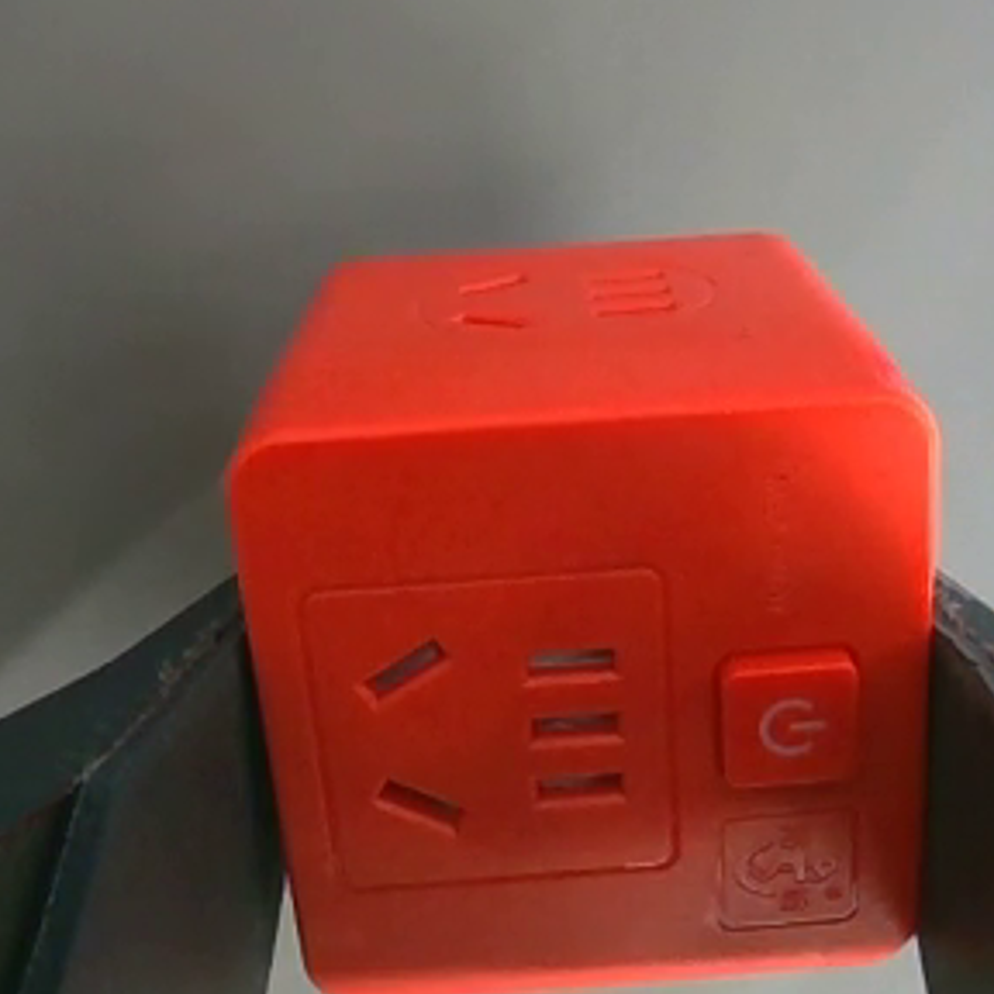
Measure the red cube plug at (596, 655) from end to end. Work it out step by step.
True span ≈ 7.7 cm
Endpoints: (564, 248), (622, 981)
Span in pixels = √((622 − 564)² + (981 − 248)²) = 735 px
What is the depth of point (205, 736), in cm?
10.8
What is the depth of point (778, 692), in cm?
11.5
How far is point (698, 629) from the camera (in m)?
0.12
